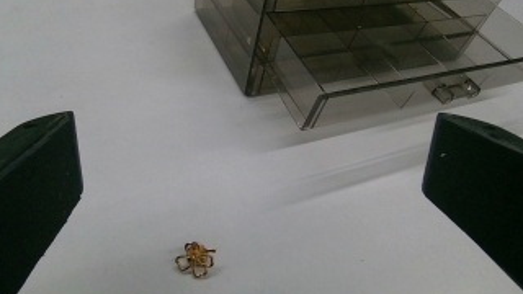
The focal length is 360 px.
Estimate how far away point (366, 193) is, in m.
0.229
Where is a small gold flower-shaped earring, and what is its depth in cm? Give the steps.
Pixel: (195, 258)
Edges: (183, 254), (211, 266)
Size in pixels = √((211 − 183)² + (266 − 254)²) = 30 px
Actual size ≈ 1.6 cm
Distance = focal length × actual size ÷ size in pixels = 360 × 1.6 ÷ 30 = 19.2 cm
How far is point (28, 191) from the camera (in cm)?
6.7
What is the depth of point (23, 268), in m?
0.067
